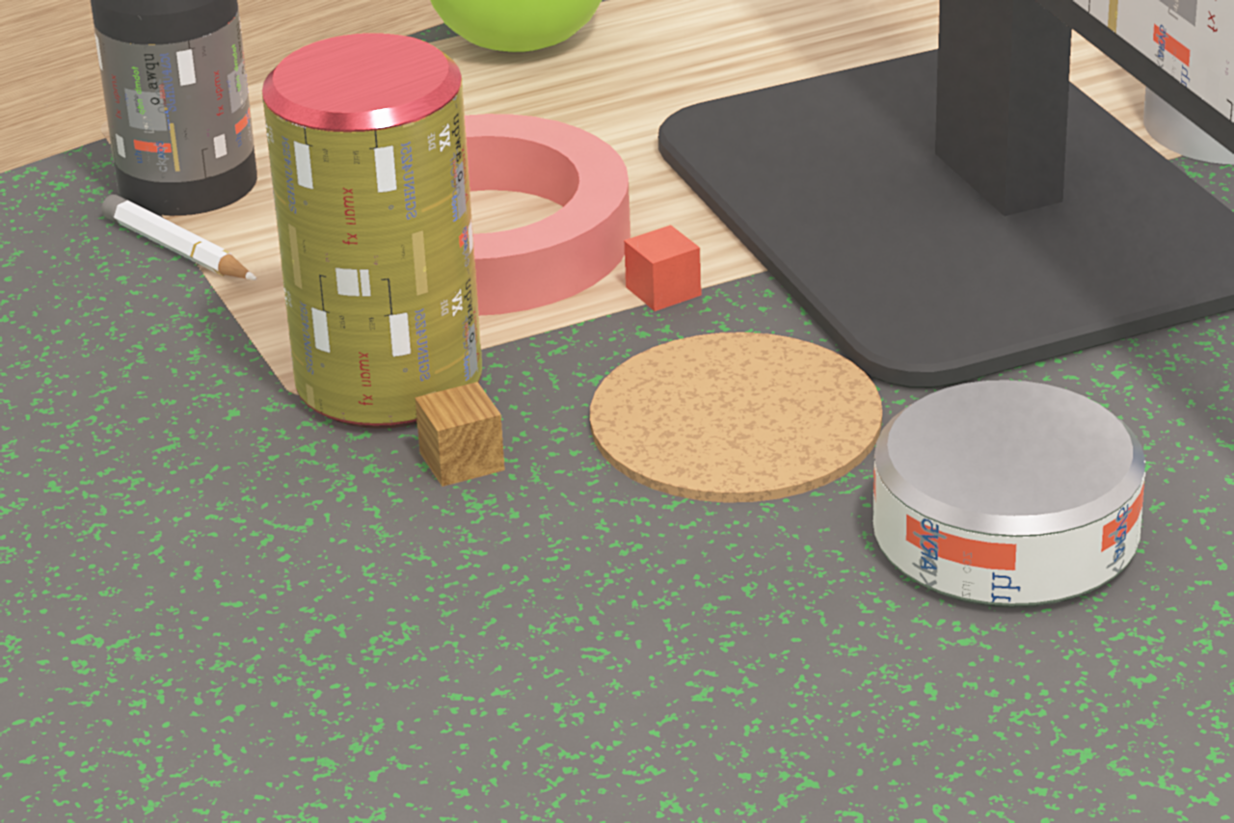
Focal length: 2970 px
Which sits further from the lens, the pencil @ (174, 237) or the can @ (1008, 493)?
pencil
Report the depth value at the point at (1134, 368). (in inches) Leave out the unit.
40.9
Verify: the point at (507, 274) has smaller depth from the camera than the point at (93, 133). Answer yes or no.
yes
